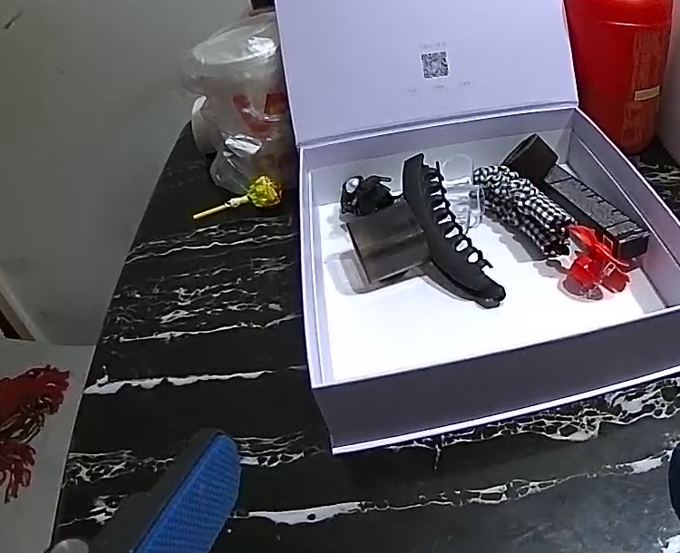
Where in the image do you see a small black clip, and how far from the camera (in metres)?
(363, 193), 0.391 metres

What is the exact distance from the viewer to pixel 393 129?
0.412m

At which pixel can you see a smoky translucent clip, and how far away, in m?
(380,245), 0.354 m

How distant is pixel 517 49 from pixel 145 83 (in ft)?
1.473

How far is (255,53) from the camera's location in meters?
0.402

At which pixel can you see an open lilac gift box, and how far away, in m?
(525, 390), 0.272 m

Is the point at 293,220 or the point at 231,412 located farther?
the point at 293,220

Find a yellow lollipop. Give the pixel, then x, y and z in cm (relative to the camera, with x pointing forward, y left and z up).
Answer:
(252, 196), at (45.6, 7.4, 6.6)

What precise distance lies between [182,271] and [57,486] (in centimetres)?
42.7

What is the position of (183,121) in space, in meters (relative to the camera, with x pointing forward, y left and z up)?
(0.660, 0.201, 0.190)

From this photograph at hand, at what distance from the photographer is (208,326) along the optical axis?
0.379 m

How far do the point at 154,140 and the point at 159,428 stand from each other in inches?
18.11

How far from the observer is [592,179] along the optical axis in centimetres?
39.3

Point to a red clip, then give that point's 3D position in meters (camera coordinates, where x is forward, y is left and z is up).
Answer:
(591, 272), at (0.322, -0.156, 0.003)

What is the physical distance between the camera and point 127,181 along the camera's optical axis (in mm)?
720

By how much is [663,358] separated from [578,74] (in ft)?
0.829

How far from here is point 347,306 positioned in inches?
14.31

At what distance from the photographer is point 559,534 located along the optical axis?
23.0 cm

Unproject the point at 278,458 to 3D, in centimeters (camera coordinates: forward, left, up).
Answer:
(29.5, 3.6, -9.9)

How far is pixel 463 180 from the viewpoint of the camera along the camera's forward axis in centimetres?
43.5

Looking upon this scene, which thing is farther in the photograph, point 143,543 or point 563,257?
point 563,257

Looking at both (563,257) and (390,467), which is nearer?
(390,467)

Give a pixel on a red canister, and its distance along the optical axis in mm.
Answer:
[620,53], 370 mm
